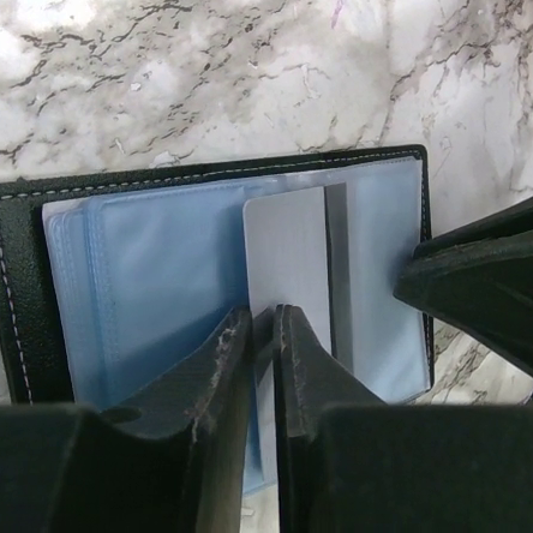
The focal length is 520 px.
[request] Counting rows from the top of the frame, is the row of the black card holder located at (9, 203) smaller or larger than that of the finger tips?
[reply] smaller
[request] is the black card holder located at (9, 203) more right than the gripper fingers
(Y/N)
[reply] N
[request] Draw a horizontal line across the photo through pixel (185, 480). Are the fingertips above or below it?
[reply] above
